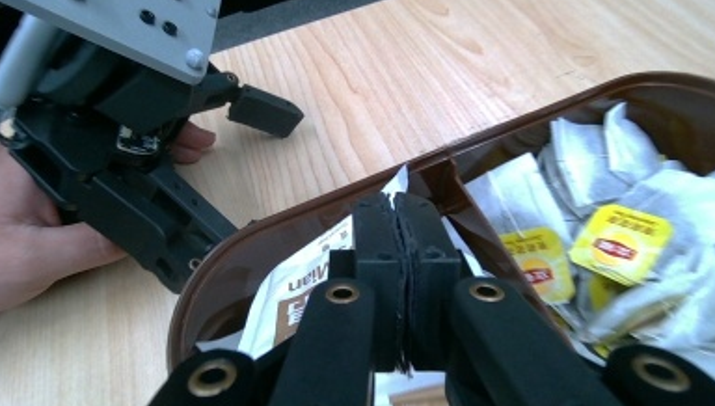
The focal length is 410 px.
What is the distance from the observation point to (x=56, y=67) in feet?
0.45

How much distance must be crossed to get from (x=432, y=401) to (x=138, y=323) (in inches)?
6.15

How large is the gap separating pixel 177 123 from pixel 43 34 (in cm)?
10.5

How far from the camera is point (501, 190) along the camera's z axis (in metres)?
0.18

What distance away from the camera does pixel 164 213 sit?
165 millimetres

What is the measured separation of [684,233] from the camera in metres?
0.15

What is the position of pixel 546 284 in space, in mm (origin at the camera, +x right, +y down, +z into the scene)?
(79, 34, 168)

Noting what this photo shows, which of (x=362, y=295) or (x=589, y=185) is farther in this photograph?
(x=589, y=185)

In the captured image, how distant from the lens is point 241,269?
6.50 inches

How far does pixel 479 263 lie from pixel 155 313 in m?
0.17

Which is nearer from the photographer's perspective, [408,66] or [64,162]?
[64,162]

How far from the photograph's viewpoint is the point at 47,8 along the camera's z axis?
0.337 feet

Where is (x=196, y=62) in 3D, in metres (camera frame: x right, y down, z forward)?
(-0.051, -0.045, 0.128)

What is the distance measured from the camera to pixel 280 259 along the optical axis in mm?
172

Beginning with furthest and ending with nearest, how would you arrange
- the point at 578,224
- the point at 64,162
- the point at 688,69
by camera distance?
the point at 688,69, the point at 578,224, the point at 64,162

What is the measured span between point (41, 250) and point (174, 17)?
0.12 metres

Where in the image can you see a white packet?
(283, 297)

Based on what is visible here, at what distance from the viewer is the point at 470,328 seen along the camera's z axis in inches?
2.50
